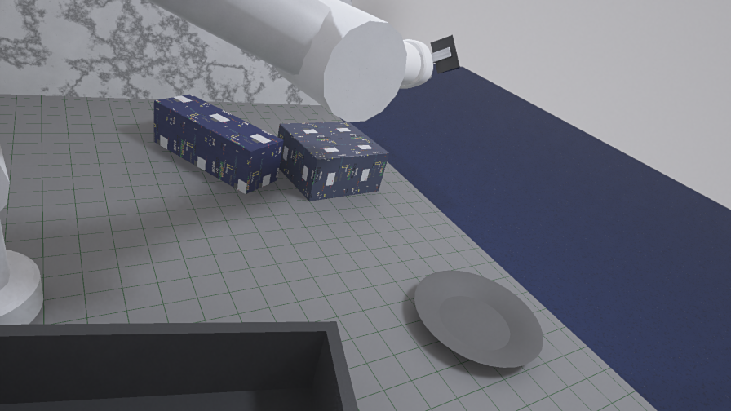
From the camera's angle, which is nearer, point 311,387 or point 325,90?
point 325,90

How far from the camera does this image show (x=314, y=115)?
39.75 inches

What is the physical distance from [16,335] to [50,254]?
0.651 ft

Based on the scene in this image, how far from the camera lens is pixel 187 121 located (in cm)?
68.9

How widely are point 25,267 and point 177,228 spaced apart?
17.2 centimetres

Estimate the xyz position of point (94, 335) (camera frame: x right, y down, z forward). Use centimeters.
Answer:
(-19.3, 9.3, 33.5)

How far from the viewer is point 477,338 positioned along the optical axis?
0.527m

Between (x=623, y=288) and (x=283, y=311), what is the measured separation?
2.399 meters

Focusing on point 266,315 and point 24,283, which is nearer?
point 24,283

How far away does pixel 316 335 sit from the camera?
388 millimetres

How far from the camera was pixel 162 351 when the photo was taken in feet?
1.175

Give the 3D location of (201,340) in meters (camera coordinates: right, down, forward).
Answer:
(-0.127, 0.104, 0.361)

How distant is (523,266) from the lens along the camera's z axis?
2.370 m

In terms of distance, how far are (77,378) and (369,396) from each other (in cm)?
23.8

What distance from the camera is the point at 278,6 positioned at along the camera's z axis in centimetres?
32.4

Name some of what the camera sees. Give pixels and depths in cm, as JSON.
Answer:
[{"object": "plate", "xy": [479, 319], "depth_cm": 55.7}, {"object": "box", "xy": [330, 159], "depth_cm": 68.1}]

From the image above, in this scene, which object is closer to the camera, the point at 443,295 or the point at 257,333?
the point at 257,333

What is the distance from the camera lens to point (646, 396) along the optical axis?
1783mm
